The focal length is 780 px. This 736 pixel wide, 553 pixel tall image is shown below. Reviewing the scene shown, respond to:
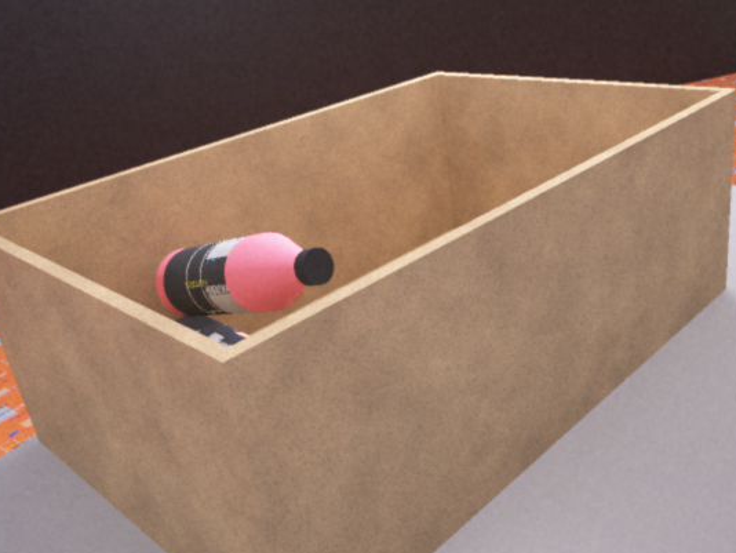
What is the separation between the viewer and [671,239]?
707mm

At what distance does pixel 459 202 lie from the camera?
1.066 meters

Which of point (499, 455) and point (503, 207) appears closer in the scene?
point (503, 207)

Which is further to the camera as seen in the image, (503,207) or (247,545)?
(503,207)

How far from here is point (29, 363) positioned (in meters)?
0.670

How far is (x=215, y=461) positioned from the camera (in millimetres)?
448

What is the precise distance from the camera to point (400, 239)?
1.024 meters

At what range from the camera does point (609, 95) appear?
2.728 ft

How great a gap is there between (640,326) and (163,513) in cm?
43.5

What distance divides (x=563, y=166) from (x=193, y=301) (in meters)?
0.464

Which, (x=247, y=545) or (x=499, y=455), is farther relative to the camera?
(x=499, y=455)

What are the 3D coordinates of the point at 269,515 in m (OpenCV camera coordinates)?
(-0.054, 0.131, 0.433)

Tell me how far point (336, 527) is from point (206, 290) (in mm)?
284

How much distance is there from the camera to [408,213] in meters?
1.024

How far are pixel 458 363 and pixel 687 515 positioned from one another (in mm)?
202

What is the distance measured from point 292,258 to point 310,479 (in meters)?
0.220

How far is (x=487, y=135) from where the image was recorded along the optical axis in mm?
983

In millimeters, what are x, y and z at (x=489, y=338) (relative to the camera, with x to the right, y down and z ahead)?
(86, 43, 540)

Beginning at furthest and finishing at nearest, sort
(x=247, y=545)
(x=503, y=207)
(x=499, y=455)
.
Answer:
(x=499, y=455) → (x=503, y=207) → (x=247, y=545)

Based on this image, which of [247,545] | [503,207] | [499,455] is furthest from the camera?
[499,455]

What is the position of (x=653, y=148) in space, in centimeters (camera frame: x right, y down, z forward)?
(24.4, -11.0, 64.6)

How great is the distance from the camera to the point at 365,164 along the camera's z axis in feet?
3.131

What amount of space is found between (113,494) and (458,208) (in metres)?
0.606
